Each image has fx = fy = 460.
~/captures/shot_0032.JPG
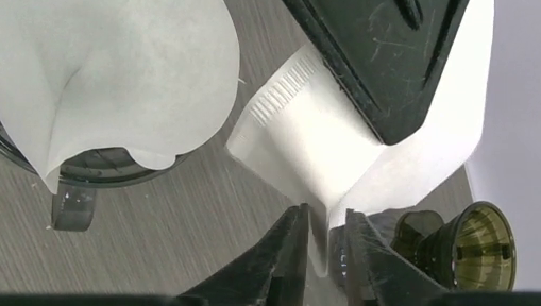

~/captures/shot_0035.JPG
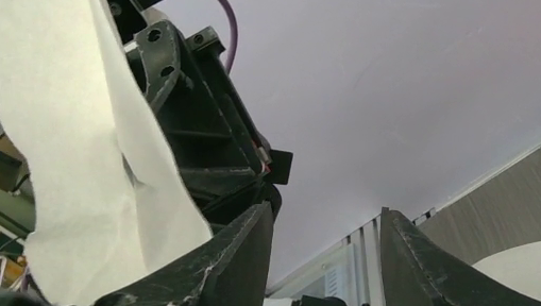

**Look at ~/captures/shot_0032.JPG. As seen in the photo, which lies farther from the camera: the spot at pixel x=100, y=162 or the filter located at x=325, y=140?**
It's the spot at pixel x=100, y=162.

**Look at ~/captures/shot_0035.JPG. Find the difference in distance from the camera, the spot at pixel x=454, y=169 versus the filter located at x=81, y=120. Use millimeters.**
The spot at pixel x=454, y=169 is farther by 577 mm.

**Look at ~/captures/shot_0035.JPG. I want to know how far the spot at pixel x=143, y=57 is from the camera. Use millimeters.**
253 mm.

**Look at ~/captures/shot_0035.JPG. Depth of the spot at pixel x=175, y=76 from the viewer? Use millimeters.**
Somewhere near 237 mm.

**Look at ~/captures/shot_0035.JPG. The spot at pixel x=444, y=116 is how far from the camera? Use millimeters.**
Around 686 mm.

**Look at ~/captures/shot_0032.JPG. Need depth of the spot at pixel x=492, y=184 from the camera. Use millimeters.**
659 mm.

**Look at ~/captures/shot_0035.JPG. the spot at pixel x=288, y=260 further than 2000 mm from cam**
No.

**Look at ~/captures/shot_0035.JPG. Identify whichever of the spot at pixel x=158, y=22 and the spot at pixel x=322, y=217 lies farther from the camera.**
The more distant is the spot at pixel x=322, y=217.

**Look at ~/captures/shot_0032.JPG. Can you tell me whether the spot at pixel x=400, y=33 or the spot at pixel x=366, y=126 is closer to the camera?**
The spot at pixel x=400, y=33 is nearer the lens.

